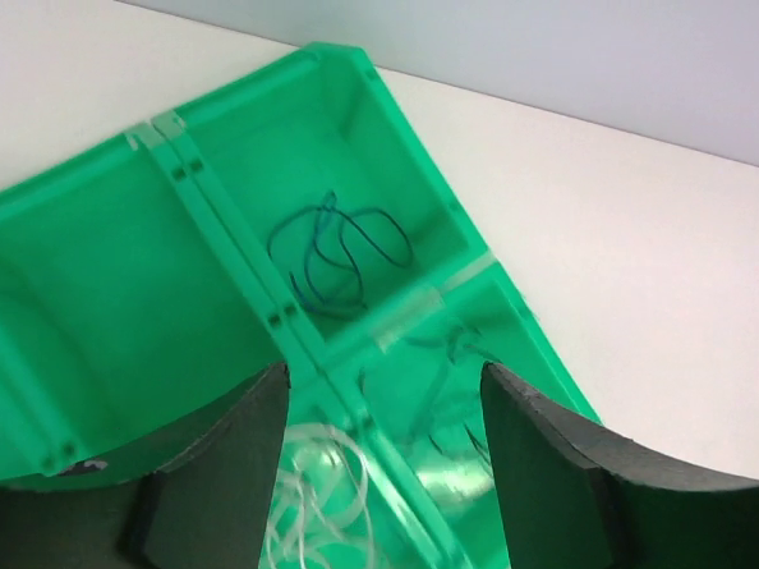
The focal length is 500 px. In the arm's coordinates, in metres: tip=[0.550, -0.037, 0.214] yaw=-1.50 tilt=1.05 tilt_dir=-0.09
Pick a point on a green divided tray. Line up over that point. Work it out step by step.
Green divided tray: at (274, 220)
Going straight down, the gripper lands at: (325, 377)
Gap right in the picture ≈ -0.027 m
Gap up in the picture ≈ 0.105 m
Picture right, in the arm's axes = (cos(yaw), sin(yaw)) = (cos(-1.50), sin(-1.50)) = (0.071, -0.997)
Picture up, in the arm's axes = (-sin(yaw), cos(yaw)) = (0.997, 0.071)
Move = gap right * picture right + gap up * picture up = -0.027 * (0.071, -0.997) + 0.105 * (0.997, 0.071) = (0.103, 0.034) m
Target = tip + move = (0.550, -0.037) + (0.103, 0.034) = (0.653, -0.003) m
Length of the move = sqrt(0.103^2 + 0.034^2) = 0.108 m
Lined up already (within 0.02 m)? 0.108 >= 0.02, so no
